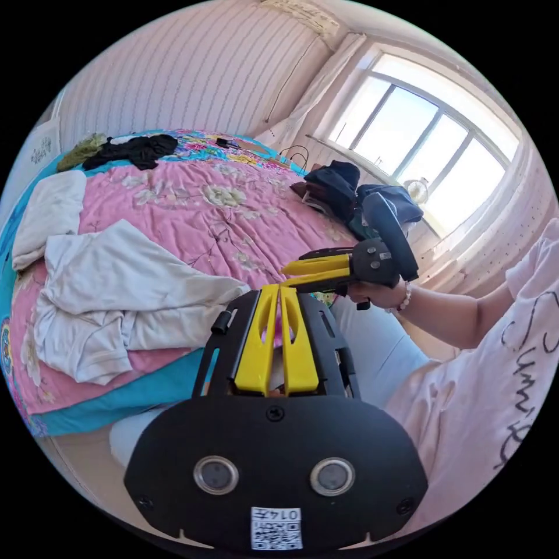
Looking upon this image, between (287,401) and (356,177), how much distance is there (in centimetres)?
115.4

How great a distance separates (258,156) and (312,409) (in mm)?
1714

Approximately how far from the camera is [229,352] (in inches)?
2.81

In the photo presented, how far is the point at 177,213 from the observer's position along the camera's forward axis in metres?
0.444

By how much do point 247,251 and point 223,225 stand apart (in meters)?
0.135

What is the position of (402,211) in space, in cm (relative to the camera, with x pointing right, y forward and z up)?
(64.8, 69.8, 40.2)

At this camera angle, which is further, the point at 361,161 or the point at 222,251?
the point at 361,161

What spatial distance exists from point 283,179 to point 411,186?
149.9 centimetres

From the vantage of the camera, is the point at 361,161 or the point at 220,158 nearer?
the point at 220,158

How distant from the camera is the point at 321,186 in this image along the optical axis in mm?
769

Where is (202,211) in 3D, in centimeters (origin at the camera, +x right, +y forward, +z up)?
(-27.5, 49.5, 25.4)

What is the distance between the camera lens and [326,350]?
0.243 ft

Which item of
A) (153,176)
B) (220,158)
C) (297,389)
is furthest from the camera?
(220,158)

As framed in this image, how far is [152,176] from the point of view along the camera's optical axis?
48.6 centimetres

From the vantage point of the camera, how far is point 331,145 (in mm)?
1750

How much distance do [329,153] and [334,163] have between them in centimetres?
133.5

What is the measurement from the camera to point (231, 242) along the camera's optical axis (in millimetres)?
464

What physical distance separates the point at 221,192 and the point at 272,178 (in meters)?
0.457

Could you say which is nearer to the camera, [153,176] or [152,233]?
[152,233]

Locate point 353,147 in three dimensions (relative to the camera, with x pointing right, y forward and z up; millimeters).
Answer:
(966, 1647, 1875)

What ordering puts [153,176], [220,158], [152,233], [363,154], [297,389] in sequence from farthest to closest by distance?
[363,154] → [220,158] → [153,176] → [152,233] → [297,389]

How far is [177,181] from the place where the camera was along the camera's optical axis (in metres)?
0.535

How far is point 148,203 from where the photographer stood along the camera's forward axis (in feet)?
1.346
